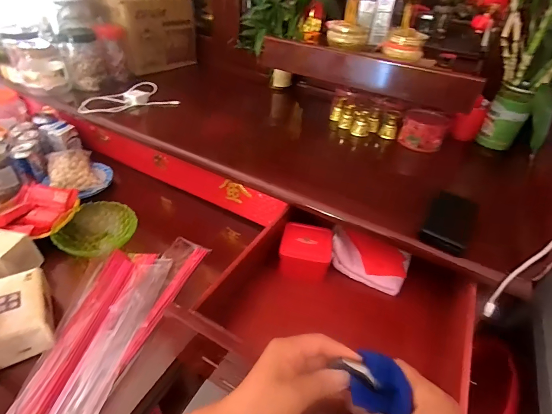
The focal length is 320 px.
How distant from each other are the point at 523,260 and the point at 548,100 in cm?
38.1

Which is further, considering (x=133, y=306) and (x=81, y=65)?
(x=81, y=65)

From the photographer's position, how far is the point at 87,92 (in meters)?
0.930

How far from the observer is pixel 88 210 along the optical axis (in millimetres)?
740

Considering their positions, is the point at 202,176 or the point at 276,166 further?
the point at 276,166

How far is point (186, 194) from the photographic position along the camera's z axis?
103.6 cm

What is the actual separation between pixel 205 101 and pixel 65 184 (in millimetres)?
554

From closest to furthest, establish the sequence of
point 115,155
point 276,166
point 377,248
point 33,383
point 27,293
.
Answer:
point 33,383 → point 27,293 → point 377,248 → point 115,155 → point 276,166

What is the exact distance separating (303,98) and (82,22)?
709mm

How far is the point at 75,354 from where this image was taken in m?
0.506

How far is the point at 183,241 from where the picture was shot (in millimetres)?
729

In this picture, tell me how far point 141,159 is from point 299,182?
0.555m

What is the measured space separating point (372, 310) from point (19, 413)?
0.561m

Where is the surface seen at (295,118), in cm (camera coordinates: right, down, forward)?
(6.8, -31.4, 113.0)

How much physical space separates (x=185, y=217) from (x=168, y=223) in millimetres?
58

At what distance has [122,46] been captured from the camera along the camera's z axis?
3.194 feet

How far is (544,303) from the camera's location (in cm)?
84.4

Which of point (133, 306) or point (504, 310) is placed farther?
point (504, 310)

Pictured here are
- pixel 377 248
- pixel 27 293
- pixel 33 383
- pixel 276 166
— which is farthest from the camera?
pixel 276 166

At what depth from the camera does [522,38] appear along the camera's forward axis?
0.673 meters

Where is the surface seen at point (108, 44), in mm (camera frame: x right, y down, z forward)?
(-493, -477, 934)

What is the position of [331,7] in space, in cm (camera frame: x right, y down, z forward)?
(15.2, -54.2, 86.6)

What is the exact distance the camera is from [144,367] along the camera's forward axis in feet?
1.694
